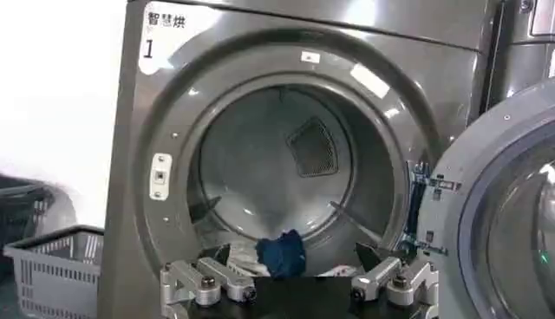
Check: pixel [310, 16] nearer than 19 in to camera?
Yes
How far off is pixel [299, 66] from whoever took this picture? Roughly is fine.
22 cm
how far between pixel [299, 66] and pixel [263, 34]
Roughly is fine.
4 cm
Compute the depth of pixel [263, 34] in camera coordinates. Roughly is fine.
22 cm
